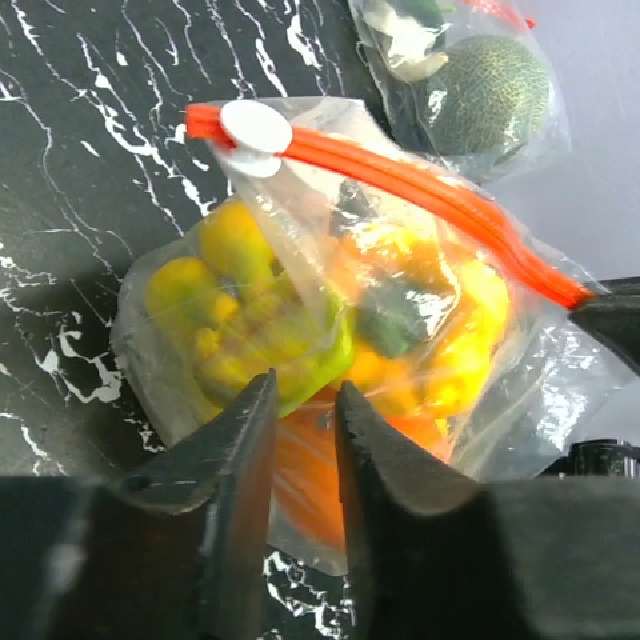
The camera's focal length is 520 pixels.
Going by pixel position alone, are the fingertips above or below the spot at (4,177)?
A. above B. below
B
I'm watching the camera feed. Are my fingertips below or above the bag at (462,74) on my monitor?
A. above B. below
B
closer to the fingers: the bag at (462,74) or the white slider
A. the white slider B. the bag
A
